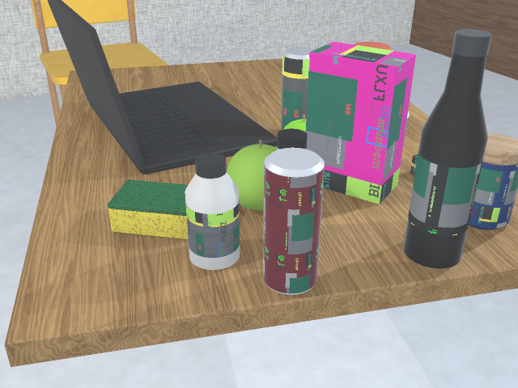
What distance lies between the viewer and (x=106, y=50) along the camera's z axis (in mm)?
2375

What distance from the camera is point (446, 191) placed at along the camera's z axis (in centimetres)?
52.6

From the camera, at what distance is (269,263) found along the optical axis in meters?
0.520

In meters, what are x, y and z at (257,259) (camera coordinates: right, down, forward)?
(-0.001, 0.069, 0.581)

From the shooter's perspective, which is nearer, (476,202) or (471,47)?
(471,47)

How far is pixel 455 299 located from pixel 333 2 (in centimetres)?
276.0

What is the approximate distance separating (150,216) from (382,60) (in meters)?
0.309

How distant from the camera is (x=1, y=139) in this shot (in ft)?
8.816

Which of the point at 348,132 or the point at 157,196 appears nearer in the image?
the point at 157,196

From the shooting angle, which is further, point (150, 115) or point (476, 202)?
point (150, 115)

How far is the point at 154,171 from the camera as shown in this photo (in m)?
0.752

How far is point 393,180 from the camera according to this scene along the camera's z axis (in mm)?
705

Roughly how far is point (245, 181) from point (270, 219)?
0.451 ft

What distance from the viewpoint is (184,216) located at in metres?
0.598

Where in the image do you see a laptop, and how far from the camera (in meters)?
[154, 111], 0.920 meters

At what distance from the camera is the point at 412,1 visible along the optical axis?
13.700 feet

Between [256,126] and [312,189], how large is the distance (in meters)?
0.409

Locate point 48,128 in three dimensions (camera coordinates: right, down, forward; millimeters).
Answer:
(-1060, -329, 2804)
